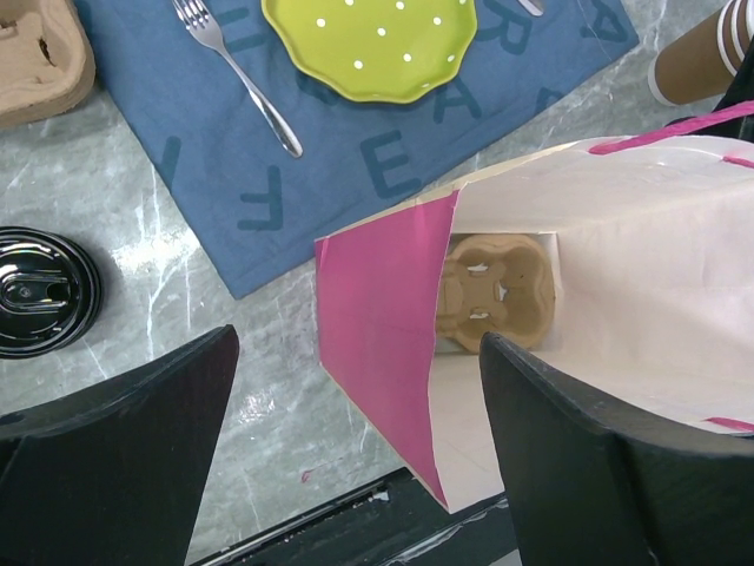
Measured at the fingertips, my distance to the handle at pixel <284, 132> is 0.298 m.
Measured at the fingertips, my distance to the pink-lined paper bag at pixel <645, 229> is 0.264 m.
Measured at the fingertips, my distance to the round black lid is 0.283 m.
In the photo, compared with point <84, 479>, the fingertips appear higher.
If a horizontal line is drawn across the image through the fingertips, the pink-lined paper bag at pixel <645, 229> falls above it.
